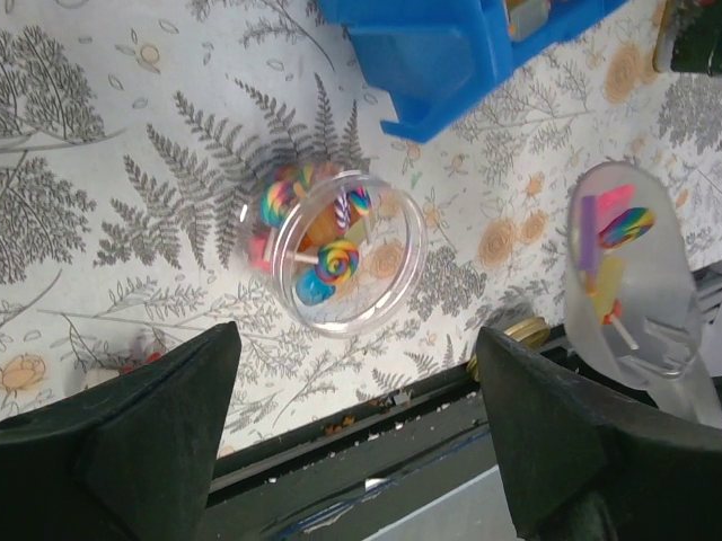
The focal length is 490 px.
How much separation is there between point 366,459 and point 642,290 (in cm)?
27.5

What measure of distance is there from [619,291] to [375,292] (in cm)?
17.0

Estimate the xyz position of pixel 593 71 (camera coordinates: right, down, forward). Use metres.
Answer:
(0.180, -0.153, 0.372)

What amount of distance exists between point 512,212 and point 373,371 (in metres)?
0.17

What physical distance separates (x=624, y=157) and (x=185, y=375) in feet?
1.50

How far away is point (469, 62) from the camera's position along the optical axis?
0.18m

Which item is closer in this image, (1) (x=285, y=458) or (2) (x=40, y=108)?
(2) (x=40, y=108)

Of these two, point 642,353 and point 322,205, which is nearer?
point 642,353

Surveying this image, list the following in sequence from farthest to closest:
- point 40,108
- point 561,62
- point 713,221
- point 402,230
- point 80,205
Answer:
point 713,221, point 561,62, point 402,230, point 80,205, point 40,108

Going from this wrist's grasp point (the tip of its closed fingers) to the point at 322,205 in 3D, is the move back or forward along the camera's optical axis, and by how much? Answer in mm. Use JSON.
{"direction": "forward", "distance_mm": 95}

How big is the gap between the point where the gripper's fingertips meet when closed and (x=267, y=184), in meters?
0.13

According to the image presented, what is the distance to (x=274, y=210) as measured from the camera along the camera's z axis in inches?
9.72

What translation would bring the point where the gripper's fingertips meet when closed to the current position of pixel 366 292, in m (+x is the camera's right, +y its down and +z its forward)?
(0.005, -0.005, 0.181)

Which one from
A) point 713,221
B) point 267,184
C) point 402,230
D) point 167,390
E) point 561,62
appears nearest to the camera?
point 167,390

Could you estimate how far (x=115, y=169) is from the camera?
0.721 ft

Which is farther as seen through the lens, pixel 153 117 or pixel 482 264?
pixel 482 264

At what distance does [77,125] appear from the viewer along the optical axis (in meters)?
0.21

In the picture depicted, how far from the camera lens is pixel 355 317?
0.33 m

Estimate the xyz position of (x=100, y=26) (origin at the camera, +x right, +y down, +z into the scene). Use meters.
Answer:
(-0.106, -0.100, 0.197)

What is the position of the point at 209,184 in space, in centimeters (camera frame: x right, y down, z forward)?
(-7.7, -4.4, 24.6)

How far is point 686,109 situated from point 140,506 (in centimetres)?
56.0

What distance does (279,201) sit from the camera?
0.25 meters

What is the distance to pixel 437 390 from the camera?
0.43 meters

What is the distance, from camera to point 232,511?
1.112ft

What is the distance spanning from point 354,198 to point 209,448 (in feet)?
0.56

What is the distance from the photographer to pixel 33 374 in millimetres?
234

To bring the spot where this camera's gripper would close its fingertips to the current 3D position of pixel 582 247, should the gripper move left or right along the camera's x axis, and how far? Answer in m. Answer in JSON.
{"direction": "right", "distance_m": 0.084}
